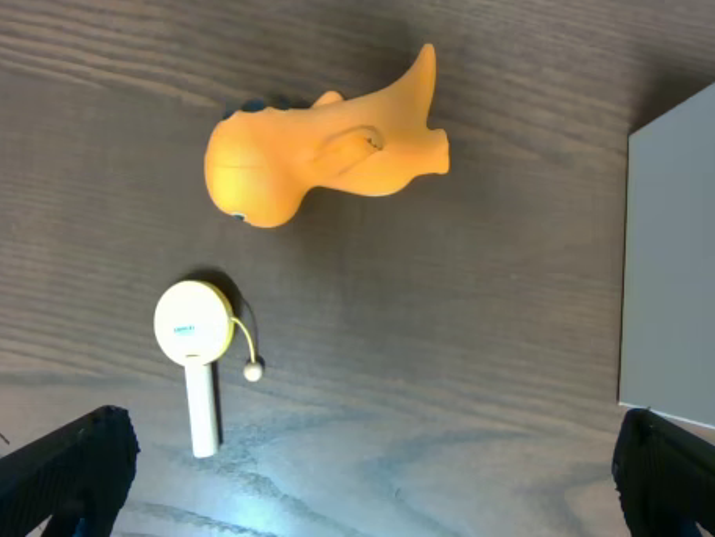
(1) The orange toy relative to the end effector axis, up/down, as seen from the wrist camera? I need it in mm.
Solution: up 8
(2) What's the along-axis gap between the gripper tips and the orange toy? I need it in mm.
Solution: 188
